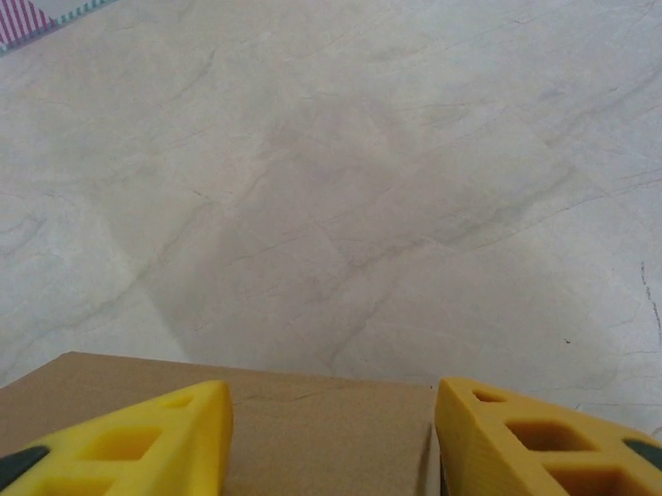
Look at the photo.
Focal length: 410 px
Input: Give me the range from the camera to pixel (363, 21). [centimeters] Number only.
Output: 32.5
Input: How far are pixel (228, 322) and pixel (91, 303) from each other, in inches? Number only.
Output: 5.9
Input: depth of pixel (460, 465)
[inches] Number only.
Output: 3.0
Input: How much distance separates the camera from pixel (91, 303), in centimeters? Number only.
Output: 36.8
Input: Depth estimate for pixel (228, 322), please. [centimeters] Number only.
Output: 31.3
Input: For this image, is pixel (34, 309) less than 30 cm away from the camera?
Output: No.
